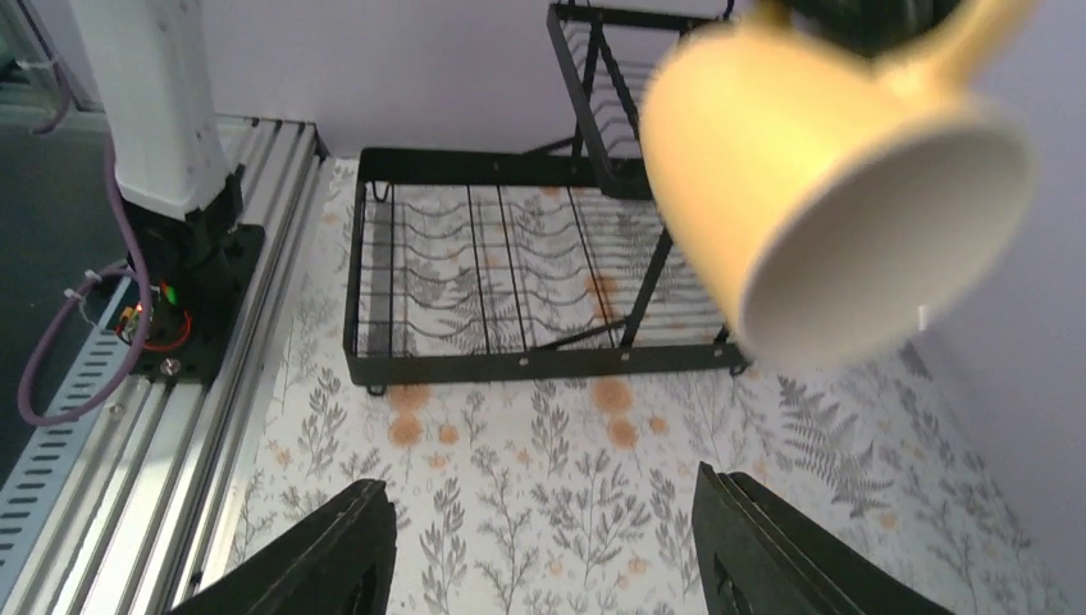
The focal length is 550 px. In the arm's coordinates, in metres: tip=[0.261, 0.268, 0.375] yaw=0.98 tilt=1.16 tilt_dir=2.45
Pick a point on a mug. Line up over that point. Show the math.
Mug: pixel (843, 176)
Spot straight below the gripper: below the picture
Gap right in the picture ~ 0.056 m
Gap up in the picture ~ 0.062 m
Picture right, in the arm's axes = (cos(yaw), sin(yaw)) = (cos(0.98), sin(0.98)) = (0.557, 0.830)
Picture up, in the arm's axes = (-sin(yaw), cos(yaw)) = (-0.830, 0.557)
Move = gap right * picture right + gap up * picture up = 0.056 * (0.557, 0.830) + 0.062 * (-0.830, 0.557) = (-0.020, 0.081) m
Goal = tip + move = (0.261, 0.268) + (-0.020, 0.081) = (0.241, 0.349) m
Length of the move = sqrt((-0.020)**2 + 0.081**2) = 0.083 m
Lined up before moving (within 0.02 m)? 0.083 >= 0.02, so no
